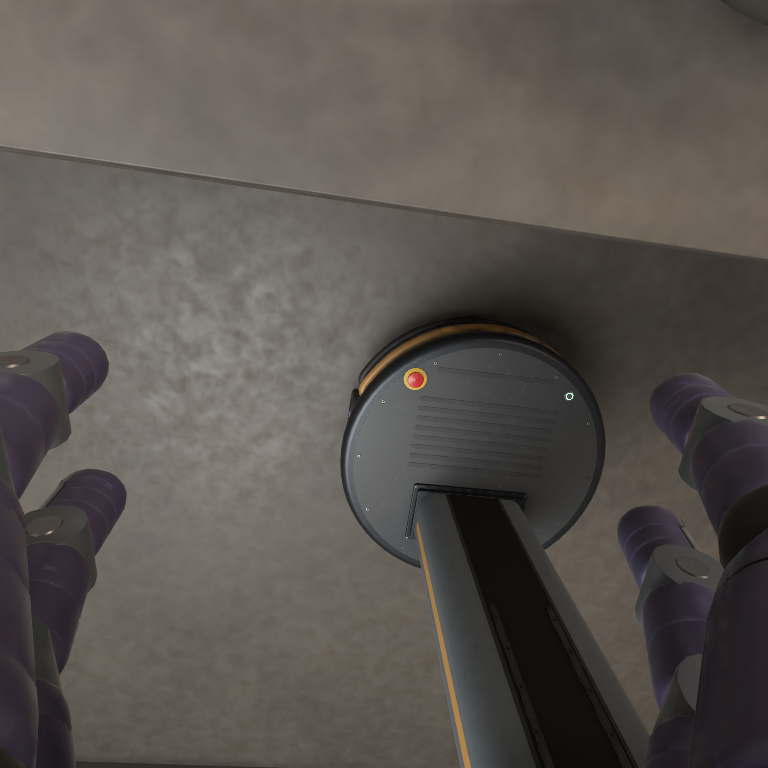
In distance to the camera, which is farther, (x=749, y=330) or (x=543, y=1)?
(x=749, y=330)

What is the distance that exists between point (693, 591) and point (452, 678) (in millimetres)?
691

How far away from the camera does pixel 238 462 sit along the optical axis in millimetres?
1348

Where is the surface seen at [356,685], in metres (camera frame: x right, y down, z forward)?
(-0.090, 0.982, 1.631)

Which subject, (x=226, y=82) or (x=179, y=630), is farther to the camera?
(x=179, y=630)

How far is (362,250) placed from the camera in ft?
3.900

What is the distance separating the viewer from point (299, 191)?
0.435 m

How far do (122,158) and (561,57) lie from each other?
35.7cm

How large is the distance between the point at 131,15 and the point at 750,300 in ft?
4.779

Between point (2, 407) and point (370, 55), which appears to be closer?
point (2, 407)

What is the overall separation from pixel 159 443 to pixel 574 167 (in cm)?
121.5

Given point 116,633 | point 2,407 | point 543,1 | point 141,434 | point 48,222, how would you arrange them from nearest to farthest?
point 2,407 < point 543,1 < point 48,222 < point 141,434 < point 116,633

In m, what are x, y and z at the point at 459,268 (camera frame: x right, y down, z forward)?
(0.183, -0.281, 1.216)

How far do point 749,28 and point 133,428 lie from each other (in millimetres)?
1361

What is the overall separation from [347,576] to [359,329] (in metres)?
0.750

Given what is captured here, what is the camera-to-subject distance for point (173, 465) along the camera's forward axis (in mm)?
1339

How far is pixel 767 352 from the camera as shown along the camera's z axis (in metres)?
1.338

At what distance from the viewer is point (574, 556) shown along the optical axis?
1517 millimetres

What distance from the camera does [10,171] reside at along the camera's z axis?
42.89 inches

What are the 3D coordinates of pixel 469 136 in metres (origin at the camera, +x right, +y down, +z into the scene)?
(0.070, -0.202, 0.410)

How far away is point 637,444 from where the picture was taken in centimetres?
140.5

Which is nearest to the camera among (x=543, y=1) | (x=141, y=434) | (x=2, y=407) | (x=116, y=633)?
(x=2, y=407)

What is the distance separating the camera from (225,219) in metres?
1.148
